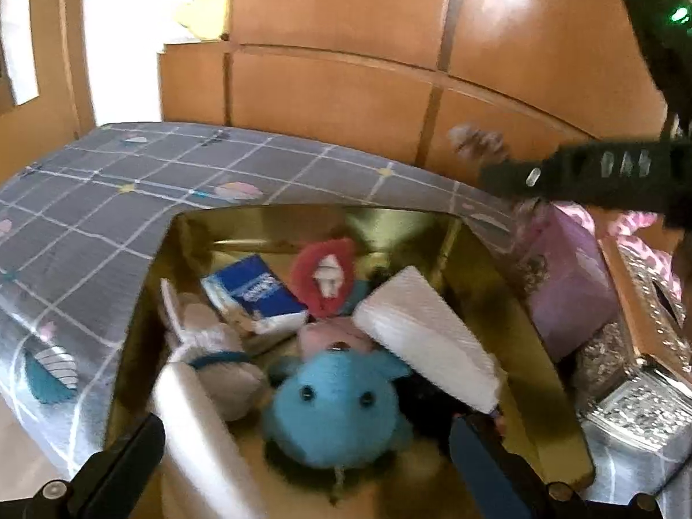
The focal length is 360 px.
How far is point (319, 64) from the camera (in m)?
0.50
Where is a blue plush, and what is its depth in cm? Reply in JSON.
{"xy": [339, 412], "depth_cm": 18.0}
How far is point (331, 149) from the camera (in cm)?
54.9
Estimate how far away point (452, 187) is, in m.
0.49
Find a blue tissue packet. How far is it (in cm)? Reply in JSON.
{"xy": [252, 294], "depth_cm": 26.6}
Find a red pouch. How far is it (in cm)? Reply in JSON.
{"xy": [324, 273], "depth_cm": 24.6}
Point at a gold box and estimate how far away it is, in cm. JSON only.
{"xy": [137, 314], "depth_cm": 22.3}
